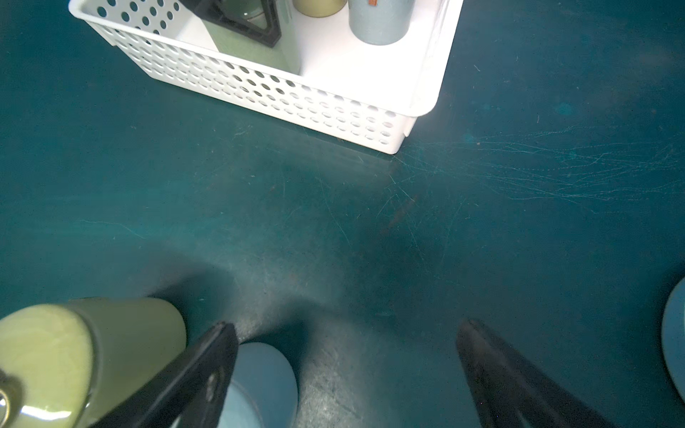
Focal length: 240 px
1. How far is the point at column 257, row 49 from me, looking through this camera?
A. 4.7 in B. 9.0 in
B
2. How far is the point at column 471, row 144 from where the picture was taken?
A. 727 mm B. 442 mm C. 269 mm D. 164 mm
C
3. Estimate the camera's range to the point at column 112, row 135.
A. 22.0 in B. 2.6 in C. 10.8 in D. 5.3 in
C
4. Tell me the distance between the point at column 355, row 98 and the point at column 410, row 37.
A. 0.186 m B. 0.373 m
A
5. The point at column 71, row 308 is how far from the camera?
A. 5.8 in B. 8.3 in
A
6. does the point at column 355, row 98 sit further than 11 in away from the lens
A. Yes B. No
B
